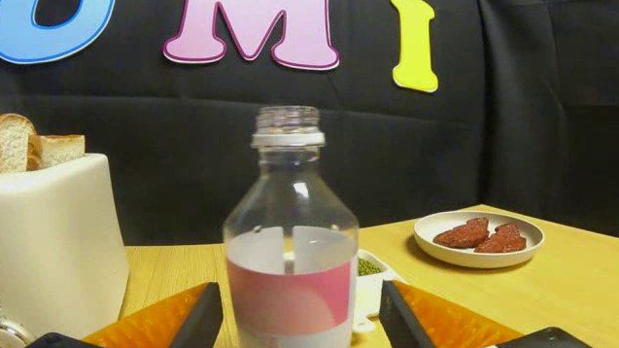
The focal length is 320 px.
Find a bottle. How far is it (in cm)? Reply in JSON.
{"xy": [291, 226], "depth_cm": 12.0}
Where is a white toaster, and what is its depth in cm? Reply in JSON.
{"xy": [57, 219], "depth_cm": 14.4}
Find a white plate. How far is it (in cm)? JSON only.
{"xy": [441, 221], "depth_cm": 49.7}
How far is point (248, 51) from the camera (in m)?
0.547
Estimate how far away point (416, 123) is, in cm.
78.3
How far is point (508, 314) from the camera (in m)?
0.239
